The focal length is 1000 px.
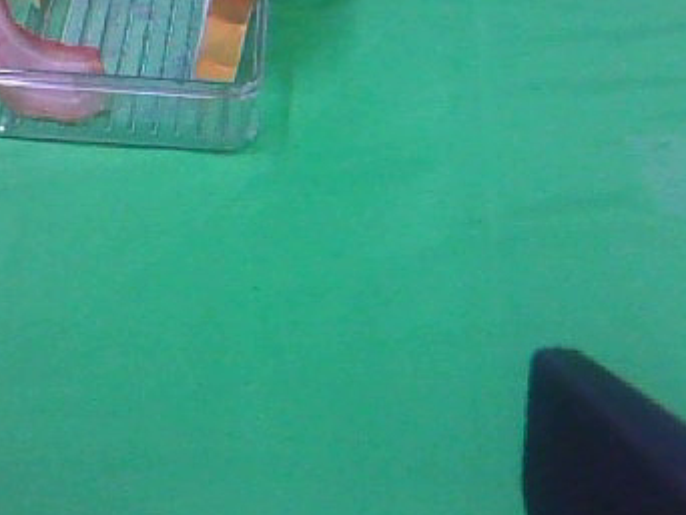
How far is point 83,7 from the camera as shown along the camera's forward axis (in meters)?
0.504

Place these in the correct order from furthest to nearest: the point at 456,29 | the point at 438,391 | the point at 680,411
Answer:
the point at 456,29 → the point at 438,391 → the point at 680,411

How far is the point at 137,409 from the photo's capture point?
381 millimetres

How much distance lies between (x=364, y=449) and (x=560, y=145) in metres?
0.184

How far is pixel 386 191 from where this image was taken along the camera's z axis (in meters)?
0.456

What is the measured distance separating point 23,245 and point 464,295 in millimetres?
187

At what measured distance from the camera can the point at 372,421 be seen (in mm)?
390

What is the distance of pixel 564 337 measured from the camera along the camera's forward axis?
16.59 inches

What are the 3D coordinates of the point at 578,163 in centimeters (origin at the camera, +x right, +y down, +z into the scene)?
(10.8, -4.4, 47.7)

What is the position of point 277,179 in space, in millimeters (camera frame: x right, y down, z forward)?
(-29, -35, 453)

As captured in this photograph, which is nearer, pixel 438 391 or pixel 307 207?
pixel 438 391

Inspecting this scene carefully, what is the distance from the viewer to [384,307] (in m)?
0.420

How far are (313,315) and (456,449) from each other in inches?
2.97

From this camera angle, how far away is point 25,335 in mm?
393

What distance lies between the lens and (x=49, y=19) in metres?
0.496

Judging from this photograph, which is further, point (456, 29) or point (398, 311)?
point (456, 29)

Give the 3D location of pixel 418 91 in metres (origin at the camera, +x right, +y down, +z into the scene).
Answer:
(0.037, -0.082, 0.494)

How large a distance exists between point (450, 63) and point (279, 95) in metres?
0.090

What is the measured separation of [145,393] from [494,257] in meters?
0.159

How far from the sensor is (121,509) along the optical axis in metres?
0.359

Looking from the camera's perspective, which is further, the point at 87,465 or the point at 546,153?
the point at 546,153

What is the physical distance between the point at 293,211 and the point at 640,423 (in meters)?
0.342

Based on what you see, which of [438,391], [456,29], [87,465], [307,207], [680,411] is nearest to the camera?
[680,411]
